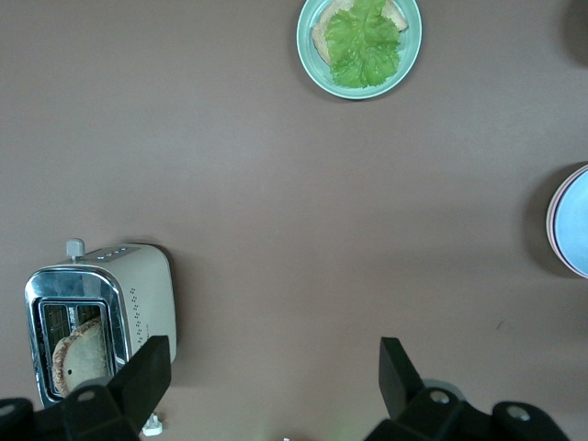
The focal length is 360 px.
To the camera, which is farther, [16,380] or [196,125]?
[16,380]

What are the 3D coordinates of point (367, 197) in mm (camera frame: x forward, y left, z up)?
(622, -124, 48)

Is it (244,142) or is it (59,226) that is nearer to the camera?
(244,142)

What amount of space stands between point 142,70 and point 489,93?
23.26 inches

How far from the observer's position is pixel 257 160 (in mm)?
627

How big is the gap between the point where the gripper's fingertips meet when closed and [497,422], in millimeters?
95

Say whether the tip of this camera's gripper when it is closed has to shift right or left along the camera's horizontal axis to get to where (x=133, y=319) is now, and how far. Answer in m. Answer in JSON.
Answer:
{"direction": "left", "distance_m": 0.234}

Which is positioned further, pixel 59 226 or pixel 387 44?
pixel 59 226

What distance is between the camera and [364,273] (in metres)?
0.642

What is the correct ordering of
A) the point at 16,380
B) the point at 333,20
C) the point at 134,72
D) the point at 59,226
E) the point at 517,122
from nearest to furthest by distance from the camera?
the point at 333,20 < the point at 517,122 < the point at 134,72 < the point at 59,226 < the point at 16,380

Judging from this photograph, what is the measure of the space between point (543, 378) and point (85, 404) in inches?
30.78

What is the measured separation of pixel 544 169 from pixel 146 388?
67.7 centimetres

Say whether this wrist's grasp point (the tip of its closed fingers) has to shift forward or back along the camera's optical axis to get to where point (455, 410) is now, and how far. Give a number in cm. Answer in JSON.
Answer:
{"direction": "back", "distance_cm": 6.4}

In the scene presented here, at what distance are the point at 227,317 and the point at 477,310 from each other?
1.507 feet

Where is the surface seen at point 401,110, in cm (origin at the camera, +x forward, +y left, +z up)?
(59.6, -17.5, 19.1)

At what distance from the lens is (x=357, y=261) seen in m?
0.640

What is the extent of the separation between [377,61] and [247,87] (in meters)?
0.219

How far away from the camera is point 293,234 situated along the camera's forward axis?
64.2 centimetres

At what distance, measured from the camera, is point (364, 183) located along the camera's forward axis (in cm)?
61.9

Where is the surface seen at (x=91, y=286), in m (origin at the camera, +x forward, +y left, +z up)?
(0.500, 0.291, -0.087)

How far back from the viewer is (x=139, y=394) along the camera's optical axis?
0.407 feet

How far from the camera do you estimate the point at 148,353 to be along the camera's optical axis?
13.4cm

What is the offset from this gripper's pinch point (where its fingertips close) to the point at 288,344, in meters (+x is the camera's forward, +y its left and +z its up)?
(0.511, 0.005, -0.165)

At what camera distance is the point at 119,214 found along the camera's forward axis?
664 millimetres

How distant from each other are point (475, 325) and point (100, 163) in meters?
0.747

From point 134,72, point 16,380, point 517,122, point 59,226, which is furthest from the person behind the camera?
point 16,380

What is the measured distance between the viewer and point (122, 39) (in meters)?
0.615
